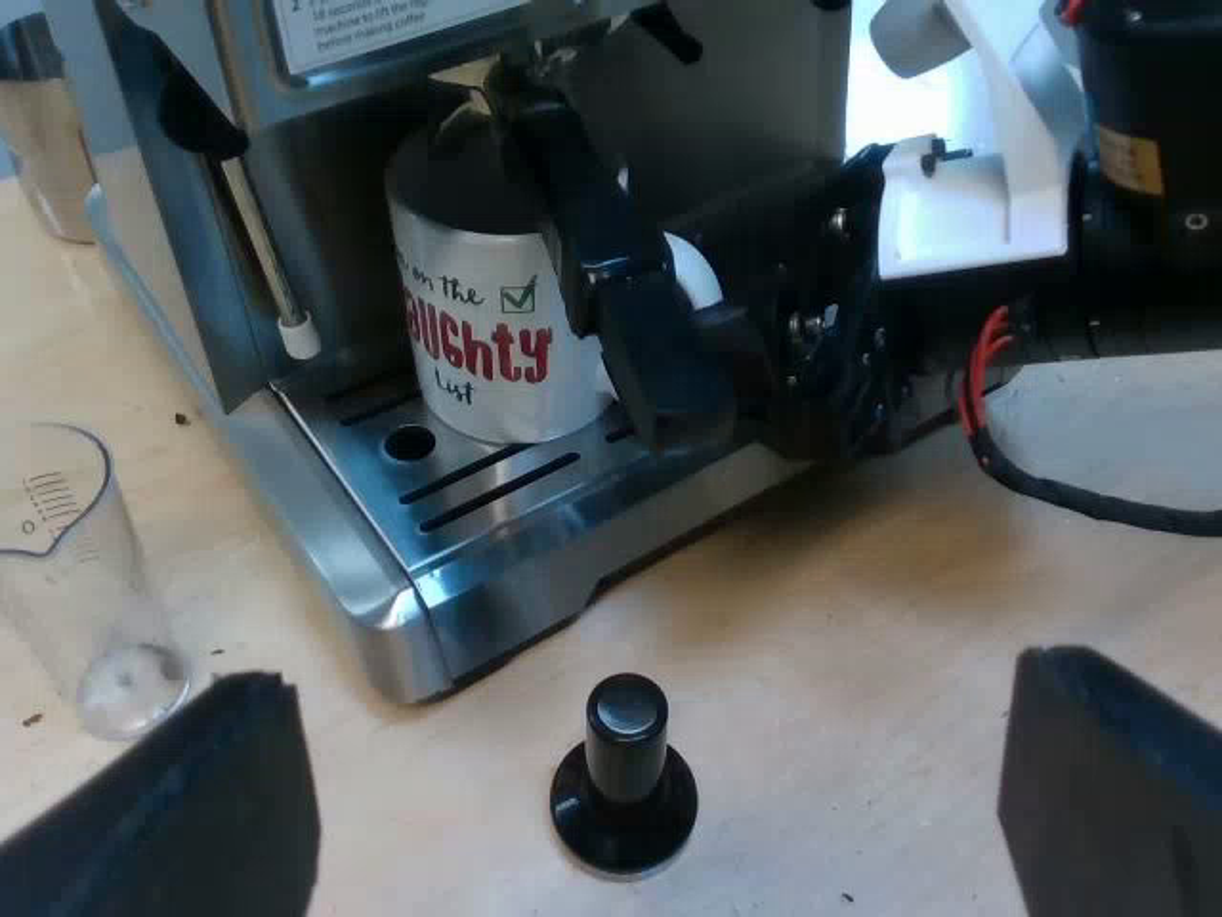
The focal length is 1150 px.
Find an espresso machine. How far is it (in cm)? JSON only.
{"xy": [172, 230], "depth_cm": 39.3}
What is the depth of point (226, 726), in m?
0.101
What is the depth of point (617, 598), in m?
0.454
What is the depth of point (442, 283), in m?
0.378
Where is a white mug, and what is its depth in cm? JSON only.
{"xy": [478, 325], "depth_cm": 38.6}
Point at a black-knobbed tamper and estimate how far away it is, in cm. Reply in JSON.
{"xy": [623, 774], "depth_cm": 35.5}
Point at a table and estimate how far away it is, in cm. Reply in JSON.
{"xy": [860, 631], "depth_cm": 44.6}
